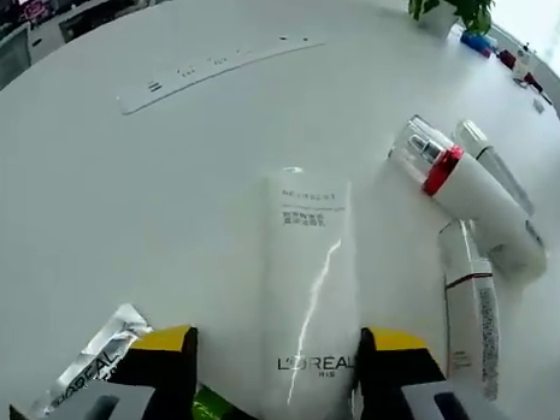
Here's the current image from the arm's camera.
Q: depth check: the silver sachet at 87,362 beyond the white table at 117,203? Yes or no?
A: no
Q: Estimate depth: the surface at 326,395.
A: The photo places the surface at 326,395 at a depth of 83mm.
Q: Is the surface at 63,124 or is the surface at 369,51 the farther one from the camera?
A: Between the surface at 63,124 and the surface at 369,51, the greater distance from the camera belongs to the surface at 369,51.
